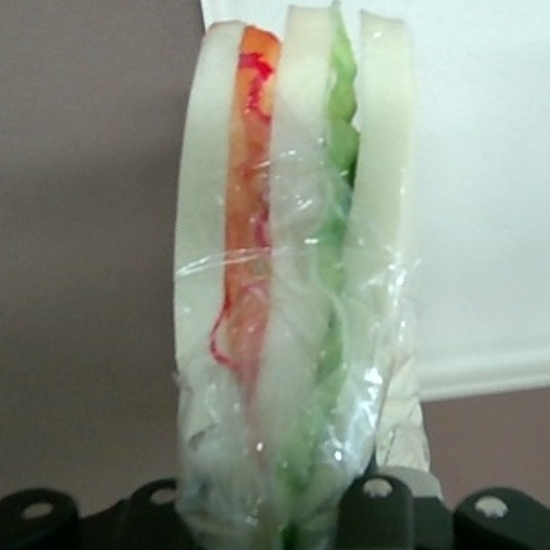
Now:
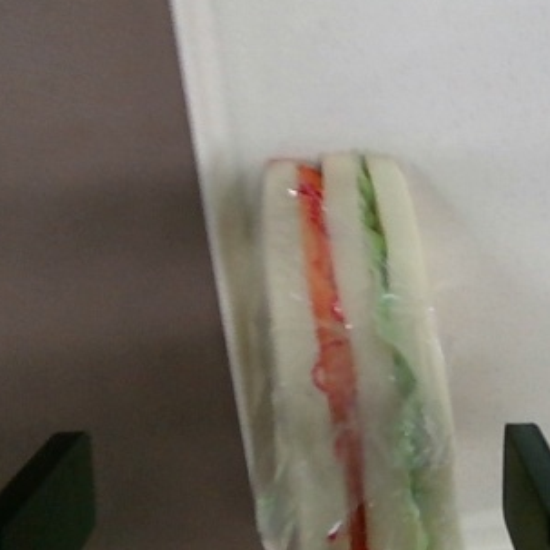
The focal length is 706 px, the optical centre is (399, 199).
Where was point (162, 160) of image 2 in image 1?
[169, 22]
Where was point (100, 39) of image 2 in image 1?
out of view
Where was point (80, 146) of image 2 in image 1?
[95, 8]
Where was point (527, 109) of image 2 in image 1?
out of view
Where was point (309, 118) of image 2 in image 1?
out of view
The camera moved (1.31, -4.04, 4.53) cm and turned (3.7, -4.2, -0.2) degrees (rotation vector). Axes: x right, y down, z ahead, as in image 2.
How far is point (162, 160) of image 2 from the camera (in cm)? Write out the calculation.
Match in image 1: (169, 22)
Lens distortion: small
Corrected for the turn = (169, 22) rotated by (-3.7, 4.2, 0.2) degrees = (228, 72)
Parallax in y = 72 - 160 = -88 px
Pixels from centre = 72 - 199 = -127 px
Depth = (focal length * move down - pixels from centre * move ahead) / parallax = (706 * (-4.04) - (-127) * 4.53) / (-88) = (-2852.24 - (-575.31)) / (-88) = -2276.93 / (-88) = 25.9 cm
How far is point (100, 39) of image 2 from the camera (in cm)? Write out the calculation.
Match in image 1: out of view, so can't triangulate
Depth ~ 24.9 cm
